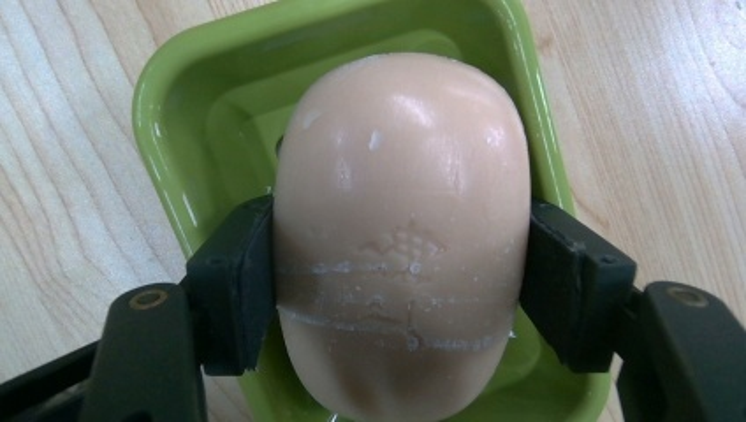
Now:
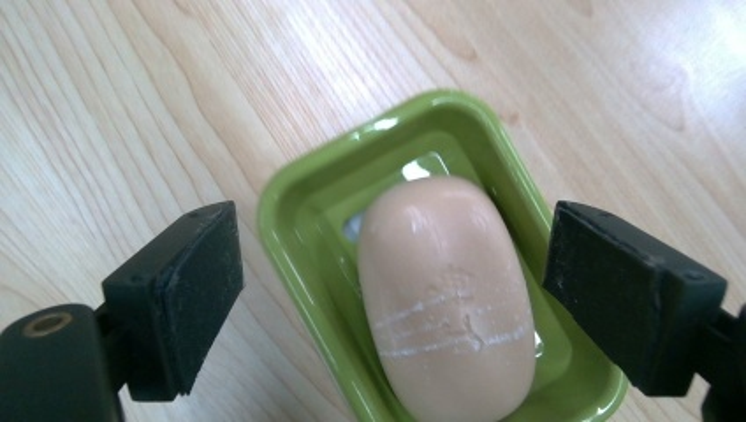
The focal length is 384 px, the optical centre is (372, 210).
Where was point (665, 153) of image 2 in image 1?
[718, 134]
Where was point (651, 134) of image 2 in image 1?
[710, 105]
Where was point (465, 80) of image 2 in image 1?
out of view
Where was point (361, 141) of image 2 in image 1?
[318, 11]
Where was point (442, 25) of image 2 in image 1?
out of view
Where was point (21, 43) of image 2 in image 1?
out of view
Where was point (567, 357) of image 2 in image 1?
[532, 362]
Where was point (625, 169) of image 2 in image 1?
[663, 144]
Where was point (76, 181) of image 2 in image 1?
out of view
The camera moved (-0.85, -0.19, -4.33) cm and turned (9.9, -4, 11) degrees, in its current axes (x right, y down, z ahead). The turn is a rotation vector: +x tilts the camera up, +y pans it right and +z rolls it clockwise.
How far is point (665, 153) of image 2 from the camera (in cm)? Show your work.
In image 1: (718, 134)
Lens distortion: small
With the camera's turn undone = (718, 134) rotated by (-9.9, 4, -11) degrees = (741, 129)
Parallax in x = 741 - 665 = 76 px
Pixels from centre = 741 - 372 = 369 px
Depth = (focal length × move right - pixels from centre × move ahead) / parallax = (384 × (-0.85) - 369 × (-4.33)) / 76 = (-326.4 - (-1597.77)) / 76 = 1271.37 / 76 = 16.7 cm
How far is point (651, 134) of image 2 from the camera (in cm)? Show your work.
In image 1: (710, 105)
Lens distortion: small
With the camera's turn undone = (710, 105) rotated by (-9.9, 4, -11) degrees = (722, 104)
Parallax in x = 722 - 651 = 71 px
Pixels from centre = 722 - 372 = 350 px
Depth = (focal length × move right - pixels from centre × move ahead) / parallax = (384 × (-0.85) - 350 × (-4.33)) / 71 = (-326.4 - (-1515.5)) / 71 = 1189.1 / 71 = 16.7 cm
